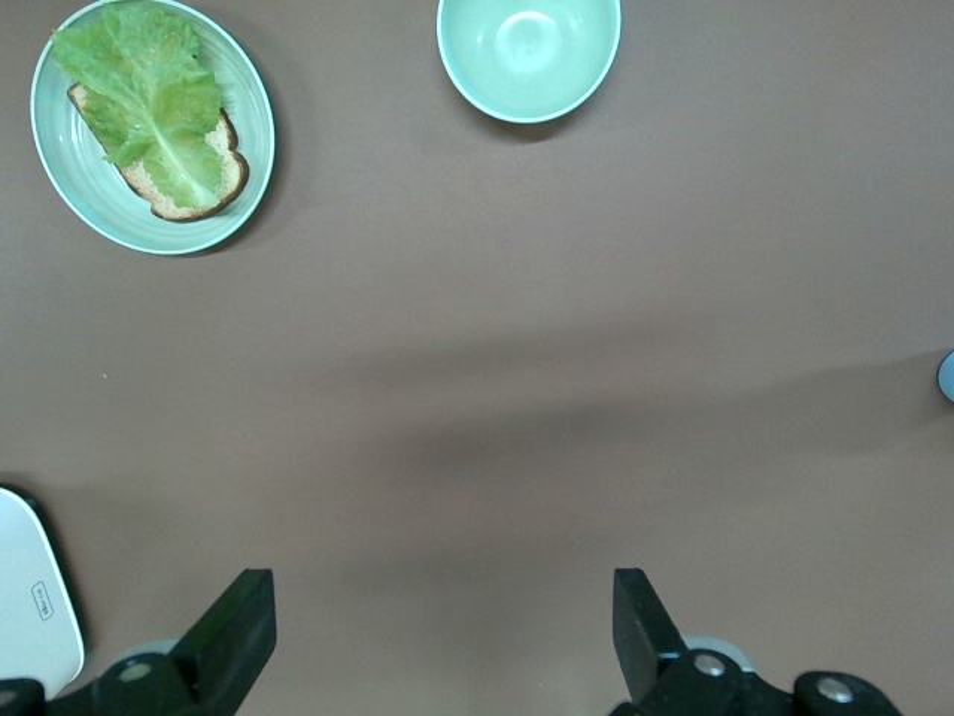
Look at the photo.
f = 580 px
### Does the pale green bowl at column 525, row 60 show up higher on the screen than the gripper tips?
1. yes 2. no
1

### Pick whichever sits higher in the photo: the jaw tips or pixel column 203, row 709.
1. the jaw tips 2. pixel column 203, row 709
1

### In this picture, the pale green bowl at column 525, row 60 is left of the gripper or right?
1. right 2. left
1

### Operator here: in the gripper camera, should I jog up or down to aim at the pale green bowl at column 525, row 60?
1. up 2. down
1

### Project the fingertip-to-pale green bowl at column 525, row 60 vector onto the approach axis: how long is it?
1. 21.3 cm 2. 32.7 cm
2

